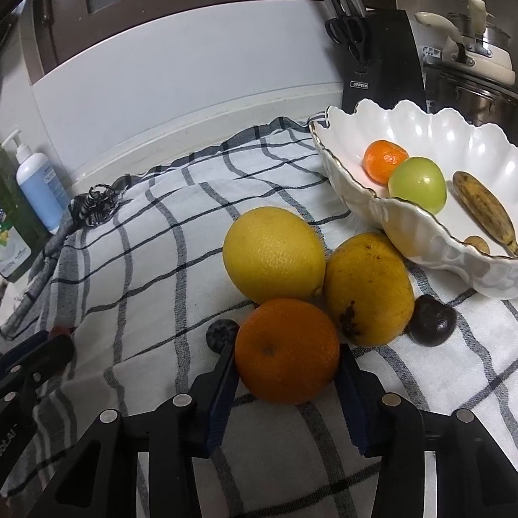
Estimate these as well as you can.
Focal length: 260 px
**Question:** Let's figure out how wide the orange @ x=287, y=347 is.
**Answer:** around 4.4 cm

**Question:** What depth would a depth sensor at the camera report for the green apple?
**Answer:** around 15.7 cm

**Question:** Depth of the orange @ x=287, y=347 from the viewer?
**Answer:** around 9.8 cm

**Question:** Checking: how far is the orange @ x=287, y=347 from the green apple @ x=418, y=180?
**Answer:** around 14.7 cm

